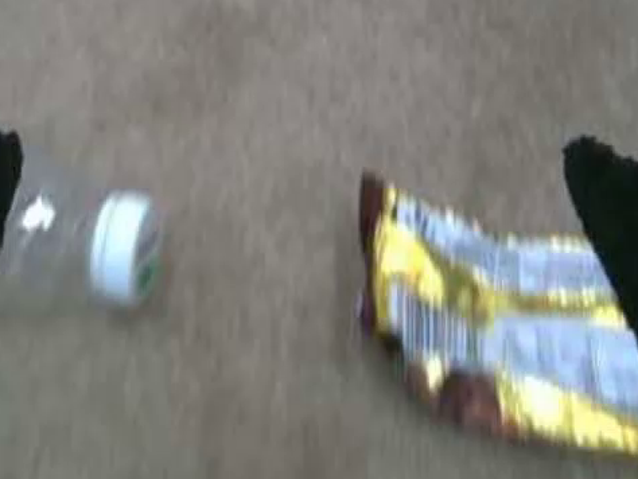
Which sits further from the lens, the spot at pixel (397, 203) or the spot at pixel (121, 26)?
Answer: The spot at pixel (121, 26) lies farther out.
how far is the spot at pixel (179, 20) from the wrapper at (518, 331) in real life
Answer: Somewhere around 24.0cm.
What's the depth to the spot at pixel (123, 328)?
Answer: Estimated at 28.2cm.
